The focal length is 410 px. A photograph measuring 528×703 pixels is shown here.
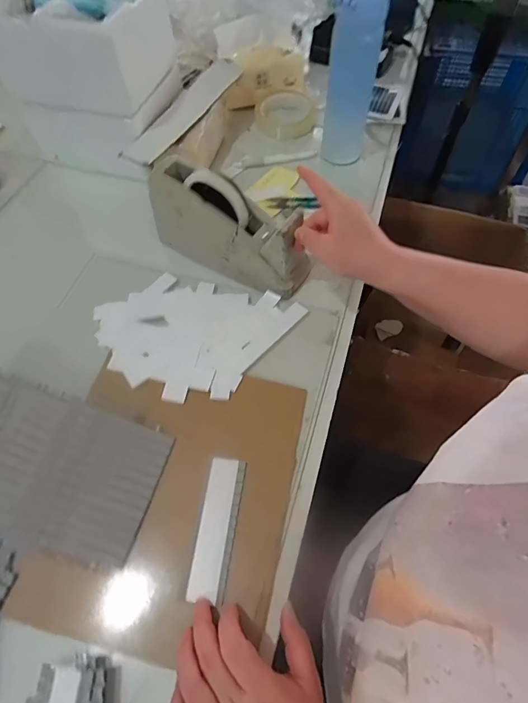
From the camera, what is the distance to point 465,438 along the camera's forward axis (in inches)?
11.71

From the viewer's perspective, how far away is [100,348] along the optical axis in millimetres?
488

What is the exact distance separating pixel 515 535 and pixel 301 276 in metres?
0.373

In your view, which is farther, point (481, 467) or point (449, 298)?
point (449, 298)

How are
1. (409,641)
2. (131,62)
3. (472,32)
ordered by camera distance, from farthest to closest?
(472,32) > (131,62) > (409,641)

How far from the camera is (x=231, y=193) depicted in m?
0.473

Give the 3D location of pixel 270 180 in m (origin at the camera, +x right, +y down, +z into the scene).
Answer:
(0.011, -0.272, 0.648)

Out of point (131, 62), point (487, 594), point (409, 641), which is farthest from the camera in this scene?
point (131, 62)

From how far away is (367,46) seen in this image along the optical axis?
53.8 centimetres

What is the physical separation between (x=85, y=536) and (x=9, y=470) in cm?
9.2

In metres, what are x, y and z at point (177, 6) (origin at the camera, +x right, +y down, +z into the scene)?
(-0.175, -0.692, 0.819)

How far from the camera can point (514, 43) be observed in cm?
128.4

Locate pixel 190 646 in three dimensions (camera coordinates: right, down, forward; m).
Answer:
(-0.058, 0.232, 0.321)

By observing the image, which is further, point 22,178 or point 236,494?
point 22,178

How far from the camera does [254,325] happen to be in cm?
49.9

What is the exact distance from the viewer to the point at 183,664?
31.2cm

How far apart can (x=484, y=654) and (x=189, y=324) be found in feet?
1.310

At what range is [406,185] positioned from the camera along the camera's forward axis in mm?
1663

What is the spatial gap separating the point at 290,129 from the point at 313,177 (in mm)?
327

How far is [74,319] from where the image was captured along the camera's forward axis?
0.517 metres

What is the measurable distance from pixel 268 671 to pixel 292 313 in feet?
1.160

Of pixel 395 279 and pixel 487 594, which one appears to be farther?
pixel 395 279

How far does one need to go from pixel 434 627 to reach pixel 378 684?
5.4 centimetres
